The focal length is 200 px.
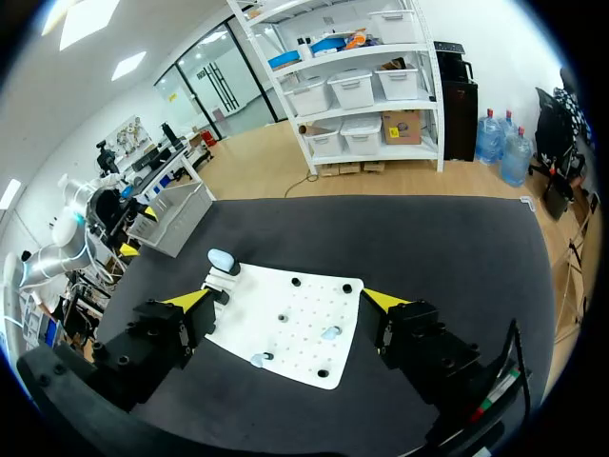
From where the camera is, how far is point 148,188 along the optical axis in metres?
1.410

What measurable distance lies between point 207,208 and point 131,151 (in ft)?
13.678

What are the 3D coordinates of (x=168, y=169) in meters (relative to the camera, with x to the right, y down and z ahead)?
(-1.155, -0.489, 1.589)

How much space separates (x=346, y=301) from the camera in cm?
25.1

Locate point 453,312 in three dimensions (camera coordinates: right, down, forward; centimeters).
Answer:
(20.9, 11.8, 17.8)

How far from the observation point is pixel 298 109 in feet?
4.437

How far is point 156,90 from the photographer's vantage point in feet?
10.691

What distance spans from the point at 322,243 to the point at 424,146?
1.544 metres

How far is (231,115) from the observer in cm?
371.9

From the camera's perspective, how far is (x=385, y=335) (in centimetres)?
6.8

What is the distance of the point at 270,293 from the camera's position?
11.98 inches

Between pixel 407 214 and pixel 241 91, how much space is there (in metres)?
3.994

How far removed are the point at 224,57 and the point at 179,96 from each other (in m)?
1.606

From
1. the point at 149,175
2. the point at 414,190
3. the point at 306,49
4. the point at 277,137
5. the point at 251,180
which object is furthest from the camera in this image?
the point at 277,137

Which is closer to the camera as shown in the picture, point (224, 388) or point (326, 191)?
point (224, 388)

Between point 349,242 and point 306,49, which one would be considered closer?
point 349,242

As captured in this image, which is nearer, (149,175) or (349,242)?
(349,242)

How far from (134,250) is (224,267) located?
0.673ft

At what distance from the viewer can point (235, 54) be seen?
8.277 feet

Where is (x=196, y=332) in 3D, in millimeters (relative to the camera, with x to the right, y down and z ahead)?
(-47, 54, 79)

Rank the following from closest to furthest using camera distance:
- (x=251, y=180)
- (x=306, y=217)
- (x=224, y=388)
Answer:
1. (x=224, y=388)
2. (x=306, y=217)
3. (x=251, y=180)

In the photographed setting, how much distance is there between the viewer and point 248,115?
361.9 cm

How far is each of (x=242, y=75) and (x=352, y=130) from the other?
9.399 ft
